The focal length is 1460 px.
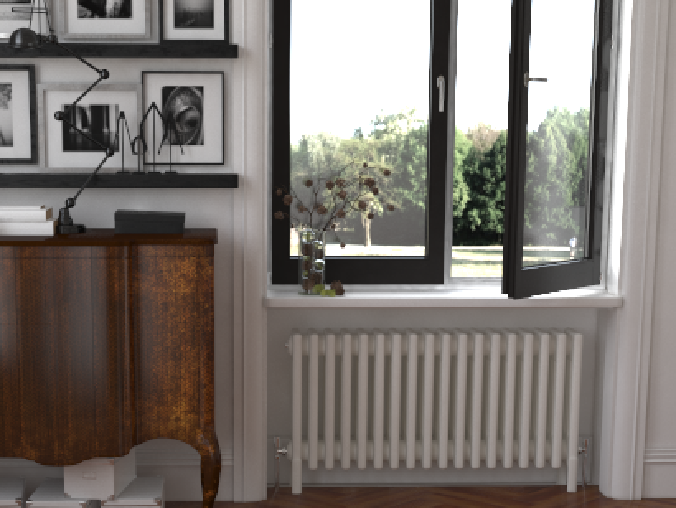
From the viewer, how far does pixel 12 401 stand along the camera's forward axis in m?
5.55

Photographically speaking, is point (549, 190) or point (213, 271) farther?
point (549, 190)

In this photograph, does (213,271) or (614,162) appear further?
(614,162)

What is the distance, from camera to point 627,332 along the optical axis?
642cm

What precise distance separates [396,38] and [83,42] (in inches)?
53.8

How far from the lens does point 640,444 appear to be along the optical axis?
21.2 ft

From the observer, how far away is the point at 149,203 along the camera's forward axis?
245 inches

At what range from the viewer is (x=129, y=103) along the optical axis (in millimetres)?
6146

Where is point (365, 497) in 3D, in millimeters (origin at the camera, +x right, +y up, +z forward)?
(123, -1083, 6460)

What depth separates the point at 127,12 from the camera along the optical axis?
6111 millimetres

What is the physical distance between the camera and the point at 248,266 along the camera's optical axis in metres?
6.25

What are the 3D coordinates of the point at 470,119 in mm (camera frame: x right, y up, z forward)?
(854, 859, 9666)

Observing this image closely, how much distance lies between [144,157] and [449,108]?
1375 mm

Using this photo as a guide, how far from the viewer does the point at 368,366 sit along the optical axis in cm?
675

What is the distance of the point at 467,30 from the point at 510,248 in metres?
3.81

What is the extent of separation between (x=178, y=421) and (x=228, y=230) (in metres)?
0.97

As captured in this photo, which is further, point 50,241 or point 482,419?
point 482,419

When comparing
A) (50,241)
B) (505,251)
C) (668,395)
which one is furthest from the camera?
(668,395)

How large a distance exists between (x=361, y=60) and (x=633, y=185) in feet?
4.24

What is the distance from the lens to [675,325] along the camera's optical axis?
21.2 feet

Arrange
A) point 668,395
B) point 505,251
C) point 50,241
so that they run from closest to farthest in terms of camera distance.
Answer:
point 50,241, point 505,251, point 668,395

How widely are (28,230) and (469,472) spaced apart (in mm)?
2396

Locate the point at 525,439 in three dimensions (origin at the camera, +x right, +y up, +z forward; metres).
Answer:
(0.84, -0.83, 6.57)
